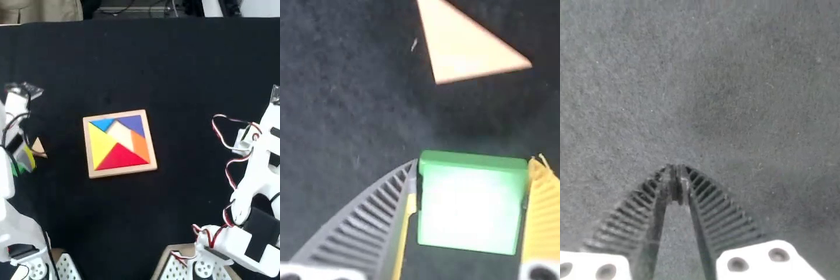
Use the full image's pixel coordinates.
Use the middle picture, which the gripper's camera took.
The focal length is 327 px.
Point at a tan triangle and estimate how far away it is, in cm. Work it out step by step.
Pixel: (461, 41)
Endpoints: (434, 77), (474, 21)
Span in pixels = √((474 - 434)² + (77 - 21)²) = 69 px
True span ≈ 2.8 cm
Depth = focal length × true span / span in pixels = 327 × 2.8 / 69 = 13.3 cm
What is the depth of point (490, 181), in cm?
11.9
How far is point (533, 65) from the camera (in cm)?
14.3
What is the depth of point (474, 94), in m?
0.15
